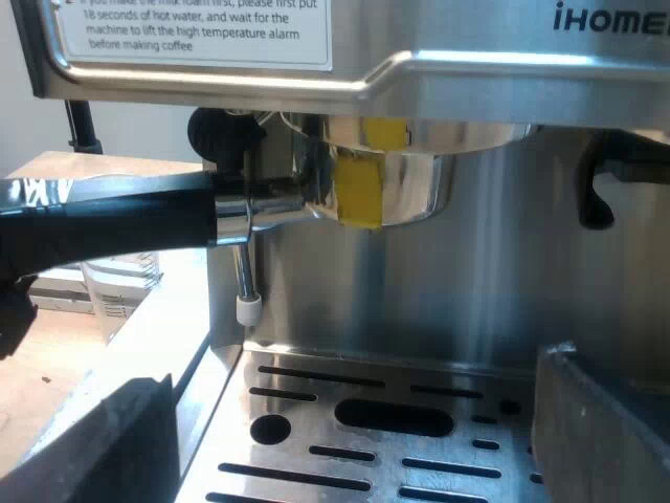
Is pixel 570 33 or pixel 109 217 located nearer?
pixel 570 33

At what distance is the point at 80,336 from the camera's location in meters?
0.447

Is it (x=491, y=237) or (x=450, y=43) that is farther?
(x=491, y=237)

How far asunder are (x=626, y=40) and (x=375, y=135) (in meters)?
0.069

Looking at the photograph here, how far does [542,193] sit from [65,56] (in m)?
0.201

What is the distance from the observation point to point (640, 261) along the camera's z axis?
29.5 cm

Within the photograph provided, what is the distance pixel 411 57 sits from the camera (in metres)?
0.153

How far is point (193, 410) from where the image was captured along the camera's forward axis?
313 millimetres

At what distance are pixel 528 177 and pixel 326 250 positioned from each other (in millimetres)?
100

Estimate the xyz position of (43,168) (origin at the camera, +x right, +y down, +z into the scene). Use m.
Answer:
(-0.324, -0.102, 0.694)

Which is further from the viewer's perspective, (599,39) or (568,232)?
(568,232)

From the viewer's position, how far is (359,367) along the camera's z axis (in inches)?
13.20

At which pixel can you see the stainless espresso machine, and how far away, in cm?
(503, 242), 30.0 cm

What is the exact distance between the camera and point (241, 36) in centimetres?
15.7

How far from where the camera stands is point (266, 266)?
323 mm

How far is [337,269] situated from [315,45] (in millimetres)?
173

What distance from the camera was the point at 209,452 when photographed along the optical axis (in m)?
0.287

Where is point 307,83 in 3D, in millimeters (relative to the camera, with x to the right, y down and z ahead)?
(-9, -45, 160)

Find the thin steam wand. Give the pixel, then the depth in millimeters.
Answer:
(243, 278), 319 millimeters
